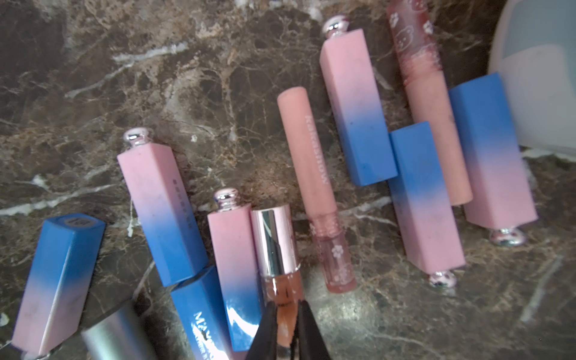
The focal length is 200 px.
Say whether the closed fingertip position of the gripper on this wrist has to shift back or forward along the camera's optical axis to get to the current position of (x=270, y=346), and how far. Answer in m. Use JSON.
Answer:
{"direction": "back", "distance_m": 0.030}

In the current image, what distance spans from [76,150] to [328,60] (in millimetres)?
160

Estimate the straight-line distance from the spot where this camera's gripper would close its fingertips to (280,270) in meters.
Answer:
0.011

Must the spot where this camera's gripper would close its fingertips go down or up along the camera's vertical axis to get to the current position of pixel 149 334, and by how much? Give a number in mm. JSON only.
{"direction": "down", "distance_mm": 41}

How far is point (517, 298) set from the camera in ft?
0.386

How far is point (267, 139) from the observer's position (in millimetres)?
121

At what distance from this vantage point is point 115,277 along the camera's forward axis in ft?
0.419

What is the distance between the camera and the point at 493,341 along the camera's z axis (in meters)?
0.119

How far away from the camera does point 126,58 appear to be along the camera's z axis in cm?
12.3

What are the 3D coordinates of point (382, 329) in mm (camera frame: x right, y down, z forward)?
(58, 84, 122)

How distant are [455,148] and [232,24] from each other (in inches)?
5.43

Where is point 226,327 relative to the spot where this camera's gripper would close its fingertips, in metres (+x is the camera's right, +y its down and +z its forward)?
(-0.033, 0.024, 0.015)

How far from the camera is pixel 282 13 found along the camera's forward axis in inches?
4.67

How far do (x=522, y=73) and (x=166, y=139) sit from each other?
18.4cm

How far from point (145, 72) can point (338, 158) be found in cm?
12.7

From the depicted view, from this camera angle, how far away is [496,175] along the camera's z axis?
0.098 metres

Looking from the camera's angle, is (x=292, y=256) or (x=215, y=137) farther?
(x=215, y=137)

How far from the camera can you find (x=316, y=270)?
123 millimetres

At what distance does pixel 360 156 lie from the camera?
10.0cm

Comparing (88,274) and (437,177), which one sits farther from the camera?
(88,274)

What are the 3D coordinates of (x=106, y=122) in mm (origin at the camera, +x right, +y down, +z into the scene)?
(-111, -33, 125)

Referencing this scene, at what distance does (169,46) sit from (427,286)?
0.672 feet

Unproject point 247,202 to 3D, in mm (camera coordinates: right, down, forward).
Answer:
(-23, 12, 123)

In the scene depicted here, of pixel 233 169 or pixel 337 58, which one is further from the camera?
pixel 233 169

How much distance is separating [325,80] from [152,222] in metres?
0.118
